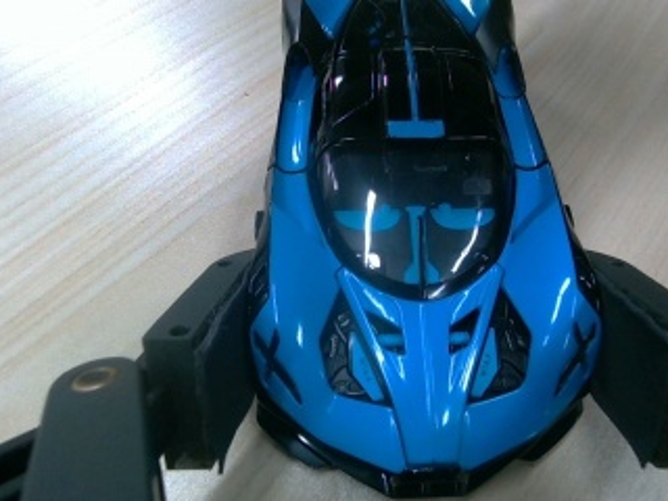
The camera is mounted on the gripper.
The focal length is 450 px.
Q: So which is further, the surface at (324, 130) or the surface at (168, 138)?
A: the surface at (168, 138)
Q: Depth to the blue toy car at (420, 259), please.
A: 3.1 in
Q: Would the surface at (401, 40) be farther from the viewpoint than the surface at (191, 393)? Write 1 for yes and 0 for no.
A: 1
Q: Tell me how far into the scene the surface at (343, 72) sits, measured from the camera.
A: 3.7 in
